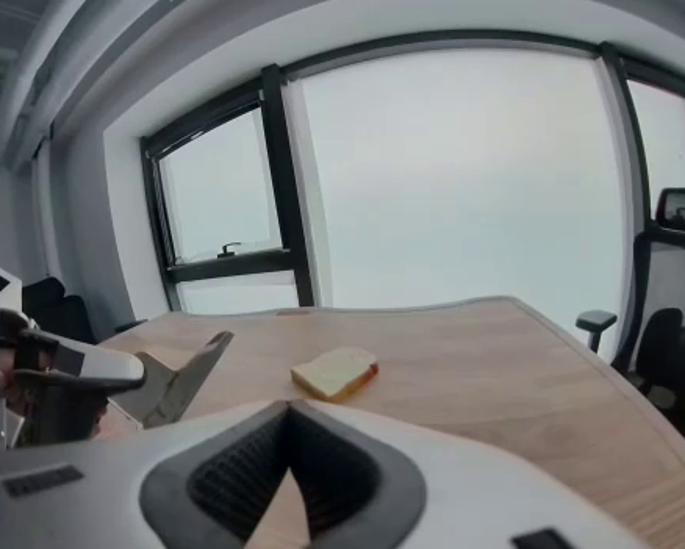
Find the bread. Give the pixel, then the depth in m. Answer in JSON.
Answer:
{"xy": [338, 374], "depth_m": 0.376}

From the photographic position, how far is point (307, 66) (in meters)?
0.88

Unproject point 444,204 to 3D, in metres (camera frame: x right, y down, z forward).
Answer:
(0.434, -0.291, 0.975)

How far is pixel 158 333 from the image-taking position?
655 mm

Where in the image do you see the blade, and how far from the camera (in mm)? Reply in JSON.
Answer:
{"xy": [182, 377], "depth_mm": 171}

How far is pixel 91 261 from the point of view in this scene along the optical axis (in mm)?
940

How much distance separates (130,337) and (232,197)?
824mm

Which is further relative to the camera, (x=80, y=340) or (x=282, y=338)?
(x=80, y=340)

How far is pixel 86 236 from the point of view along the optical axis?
909mm

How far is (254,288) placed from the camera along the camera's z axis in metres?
1.17

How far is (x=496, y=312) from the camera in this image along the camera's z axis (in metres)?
0.60

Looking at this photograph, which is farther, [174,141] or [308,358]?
[174,141]

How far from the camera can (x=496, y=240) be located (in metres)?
0.97

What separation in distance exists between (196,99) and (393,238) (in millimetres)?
1210

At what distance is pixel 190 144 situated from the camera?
105.4cm

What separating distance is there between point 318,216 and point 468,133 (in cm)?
74.4

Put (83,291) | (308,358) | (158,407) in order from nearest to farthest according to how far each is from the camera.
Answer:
(158,407)
(308,358)
(83,291)

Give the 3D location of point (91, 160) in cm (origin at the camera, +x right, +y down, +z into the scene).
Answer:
(-139.0, -69.8, 80.2)

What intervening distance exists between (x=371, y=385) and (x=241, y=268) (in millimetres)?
964
